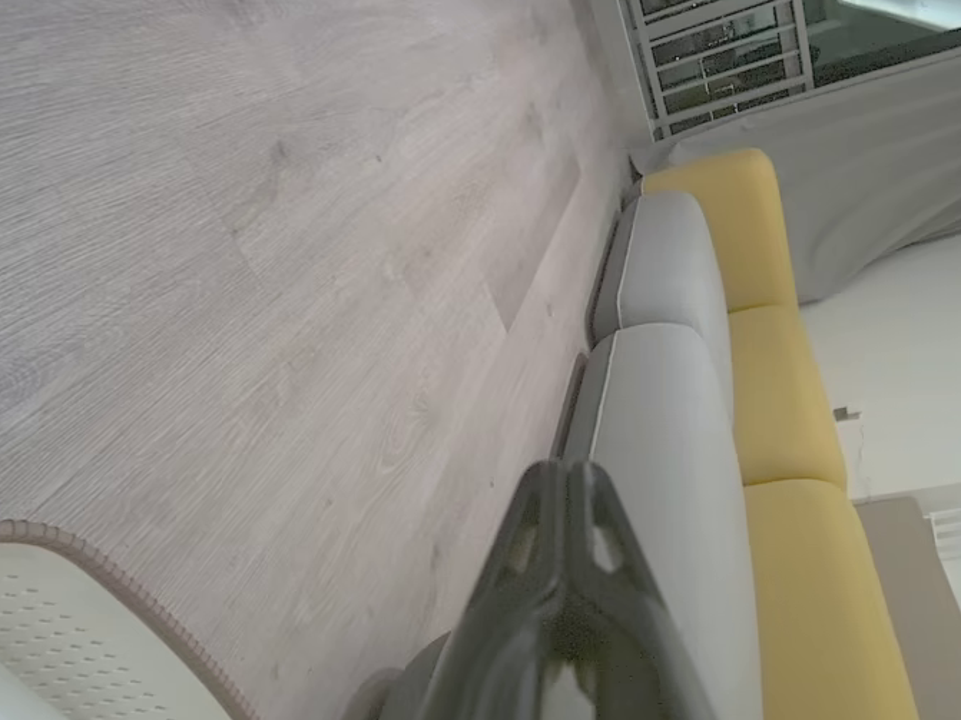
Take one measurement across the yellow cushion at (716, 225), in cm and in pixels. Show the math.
Actual size ≈ 63.4 cm
Edge pixels: (705, 159), (732, 310)
Size in pixels = √((732 - 705)² + (310 - 159)²) = 153 px
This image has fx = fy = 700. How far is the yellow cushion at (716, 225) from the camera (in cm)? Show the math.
Distance from the camera = focal length × actual size / size in pixels = 700 × 63.4 / 153 = 290.1 cm
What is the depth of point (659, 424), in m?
1.458
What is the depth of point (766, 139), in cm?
344.3
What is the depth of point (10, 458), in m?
0.472
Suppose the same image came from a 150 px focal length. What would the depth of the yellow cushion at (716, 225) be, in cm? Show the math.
Distance from the camera = focal length × actual size / size in pixels = 150 × 63.4 / 153 = 62.2 cm
